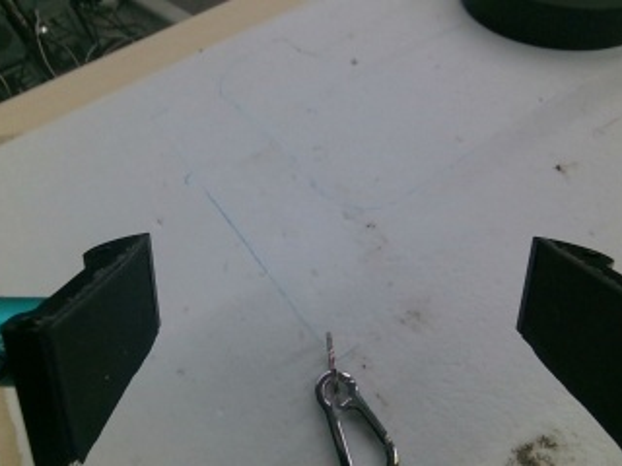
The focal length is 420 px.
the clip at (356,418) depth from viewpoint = 17.4cm
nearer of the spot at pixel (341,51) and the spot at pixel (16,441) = The spot at pixel (16,441)
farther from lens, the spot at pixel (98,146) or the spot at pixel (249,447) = The spot at pixel (98,146)
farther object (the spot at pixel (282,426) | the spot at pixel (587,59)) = The spot at pixel (587,59)
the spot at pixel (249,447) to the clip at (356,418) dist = 4.5cm
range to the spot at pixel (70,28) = 145.0cm
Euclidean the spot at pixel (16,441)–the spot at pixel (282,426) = 11.5cm
